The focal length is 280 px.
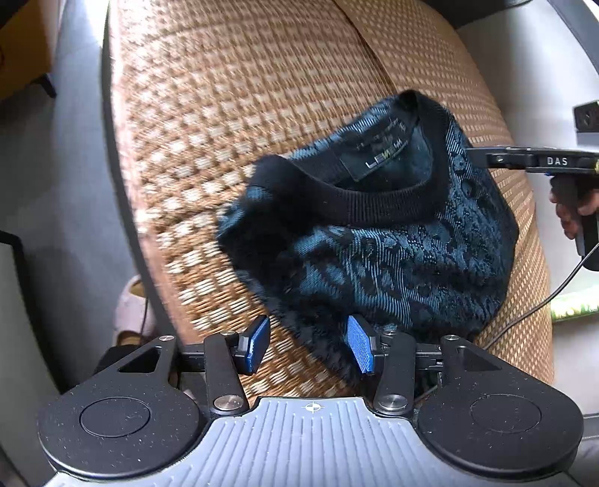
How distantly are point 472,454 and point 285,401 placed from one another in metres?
0.046

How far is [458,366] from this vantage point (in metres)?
0.069

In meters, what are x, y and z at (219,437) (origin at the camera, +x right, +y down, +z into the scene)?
(-0.018, 0.038, 0.046)

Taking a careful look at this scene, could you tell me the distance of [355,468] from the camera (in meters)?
0.040

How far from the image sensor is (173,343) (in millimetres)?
87

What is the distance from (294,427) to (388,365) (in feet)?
0.123

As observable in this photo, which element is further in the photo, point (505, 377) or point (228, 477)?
point (505, 377)

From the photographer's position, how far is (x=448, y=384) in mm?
62

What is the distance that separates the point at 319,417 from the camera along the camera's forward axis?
0.055 metres

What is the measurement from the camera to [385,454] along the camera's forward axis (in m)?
0.042

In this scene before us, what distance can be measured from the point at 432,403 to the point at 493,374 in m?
0.023

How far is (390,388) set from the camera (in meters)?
0.064

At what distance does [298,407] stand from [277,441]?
0.042 feet

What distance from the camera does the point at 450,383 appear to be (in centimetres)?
6.1

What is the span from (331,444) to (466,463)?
0.028 meters

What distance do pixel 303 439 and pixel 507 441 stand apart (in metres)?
0.045

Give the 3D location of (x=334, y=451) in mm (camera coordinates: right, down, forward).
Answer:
(6, 39, 44)

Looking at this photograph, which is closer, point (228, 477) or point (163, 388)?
point (228, 477)

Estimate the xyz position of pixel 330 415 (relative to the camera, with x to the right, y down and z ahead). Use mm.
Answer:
(6, 37, 56)

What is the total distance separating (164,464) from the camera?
0.036 meters
